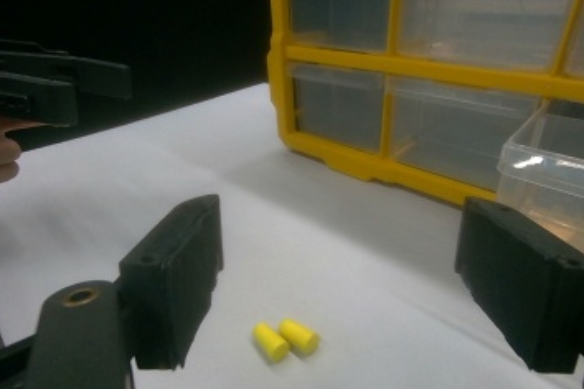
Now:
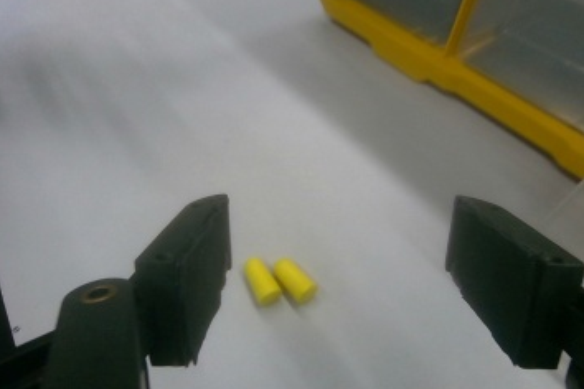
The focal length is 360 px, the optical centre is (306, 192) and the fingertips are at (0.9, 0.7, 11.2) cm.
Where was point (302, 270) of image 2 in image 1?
[303, 325]
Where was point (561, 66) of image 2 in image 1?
[467, 153]
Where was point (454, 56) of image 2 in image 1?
[388, 157]
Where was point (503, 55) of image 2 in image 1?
[425, 152]
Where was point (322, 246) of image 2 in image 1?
[316, 307]
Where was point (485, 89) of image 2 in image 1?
[418, 176]
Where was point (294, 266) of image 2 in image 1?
[295, 323]
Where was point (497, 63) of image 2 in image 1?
[422, 158]
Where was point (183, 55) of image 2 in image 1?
[174, 188]
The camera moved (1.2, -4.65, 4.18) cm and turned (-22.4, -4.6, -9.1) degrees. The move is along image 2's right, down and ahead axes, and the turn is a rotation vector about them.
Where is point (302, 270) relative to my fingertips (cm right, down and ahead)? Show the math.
In image 1: (303, 325)
Lens distortion: small
With the camera's turn undone = (303, 325) rotated by (22.4, 4.6, 9.1) degrees = (323, 179)
Parallax in y = 179 - 270 = -91 px
Pixels from centre = 179 - 192 = -13 px
Depth = (focal length * move down - pixels from centre * move ahead) / parallax = (360 * (-4.65) - (-13) * 4.18) / (-91) = (-1674 - (-54.34)) / (-91) = -1619.66 / (-91) = 17.8 cm
Right of the camera = (x - centre x) * depth / focal length = (302 - 306) * 17.8 / 360 = -0.2 cm
Down from the camera = (y - centre y) * depth / focal length = (270 - 192) * 17.8 / 360 = 3.9 cm
Offset = (right, down, depth) - fingertips = (-0.2, 3.9, 17.8) - (0.9, 0.7, 11.2) = (-1.1, 3.2, 6.6) cm
Between the fingers? no
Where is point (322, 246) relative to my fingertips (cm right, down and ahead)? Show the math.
In image 1: (316, 307)
Lens distortion: small
With the camera's turn undone = (316, 307) rotated by (22.4, 4.6, 9.1) degrees = (338, 166)
Parallax in y = 166 - 246 = -80 px
Pixels from centre = 166 - 192 = -26 px
Depth = (focal length * move down - pixels from centre * move ahead) / parallax = (360 * (-4.65) - (-26) * 4.18) / (-80) = (-1674 - (-108.68)) / (-80) = -1565.32 / (-80) = 19.6 cm
Right of the camera = (x - centre x) * depth / focal length = (322 - 306) * 19.6 / 360 = 0.9 cm
Down from the camera = (y - centre y) * depth / focal length = (246 - 192) * 19.6 / 360 = 2.9 cm
Offset = (right, down, depth) - fingertips = (0.9, 2.9, 19.6) - (0.9, 0.7, 11.2) = (0.0, 2.2, 8.4) cm
Between the fingers? no
